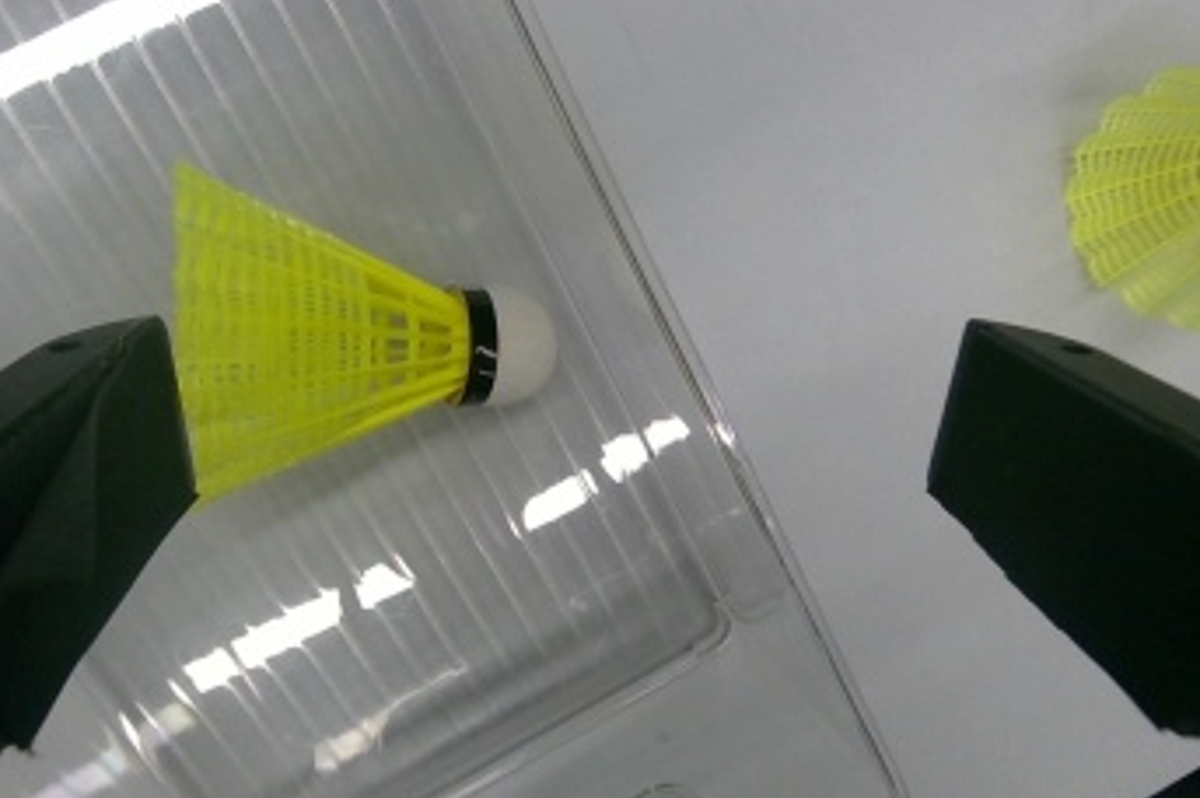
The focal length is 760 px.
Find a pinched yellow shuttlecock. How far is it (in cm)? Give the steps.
Position in the image: (1170, 187)
Opposite edges: (1168, 71), (1168, 316)
Apparent span = 316 − 71 = 245 px
True span ≈ 6.2 cm
Distance from the camera = focal length × true span / apparent span = 760 × 6.2 / 245 = 19.2 cm
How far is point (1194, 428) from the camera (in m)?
0.06
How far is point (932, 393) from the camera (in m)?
0.21
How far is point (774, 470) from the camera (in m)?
0.20
